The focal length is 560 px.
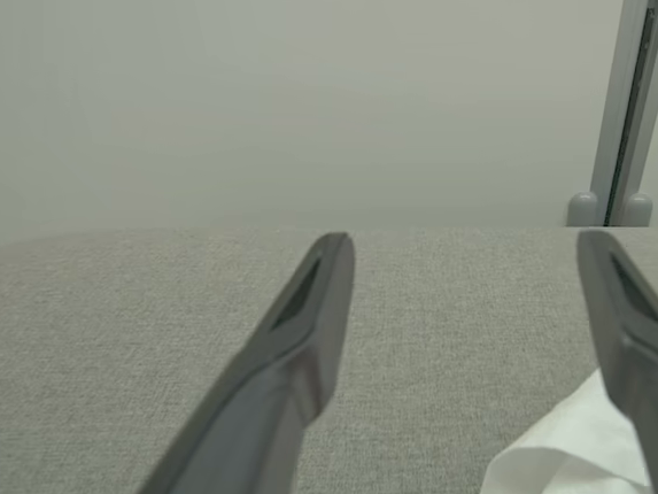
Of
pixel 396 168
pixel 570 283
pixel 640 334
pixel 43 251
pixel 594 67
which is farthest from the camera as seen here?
pixel 396 168

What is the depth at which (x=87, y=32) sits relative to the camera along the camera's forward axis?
0.696 meters

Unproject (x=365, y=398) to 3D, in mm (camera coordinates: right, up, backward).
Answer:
(17, -69, -268)

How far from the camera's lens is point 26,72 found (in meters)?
0.734

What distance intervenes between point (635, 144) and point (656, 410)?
704 mm

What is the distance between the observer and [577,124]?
2.157ft

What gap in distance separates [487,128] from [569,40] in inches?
5.66

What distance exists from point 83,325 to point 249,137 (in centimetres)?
42.8

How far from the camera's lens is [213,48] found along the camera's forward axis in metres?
0.684

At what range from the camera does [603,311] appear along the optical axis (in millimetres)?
84

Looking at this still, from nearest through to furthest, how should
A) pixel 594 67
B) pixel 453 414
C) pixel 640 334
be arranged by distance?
pixel 640 334 < pixel 453 414 < pixel 594 67

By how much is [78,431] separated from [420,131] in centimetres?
52.0

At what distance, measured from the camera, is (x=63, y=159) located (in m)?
0.791

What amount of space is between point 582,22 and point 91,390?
0.586m

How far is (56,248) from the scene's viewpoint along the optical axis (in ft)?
1.475

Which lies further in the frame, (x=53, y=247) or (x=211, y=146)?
(x=211, y=146)

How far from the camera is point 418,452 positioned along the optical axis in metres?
0.239

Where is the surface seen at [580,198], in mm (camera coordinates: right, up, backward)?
(333, 64, -708)

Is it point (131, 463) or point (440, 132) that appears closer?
point (131, 463)

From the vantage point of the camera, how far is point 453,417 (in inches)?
9.85

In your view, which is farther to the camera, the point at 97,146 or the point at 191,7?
the point at 97,146

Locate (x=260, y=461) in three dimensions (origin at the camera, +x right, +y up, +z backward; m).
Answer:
(-0.008, -0.025, -0.072)

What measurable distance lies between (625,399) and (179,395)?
0.794 feet
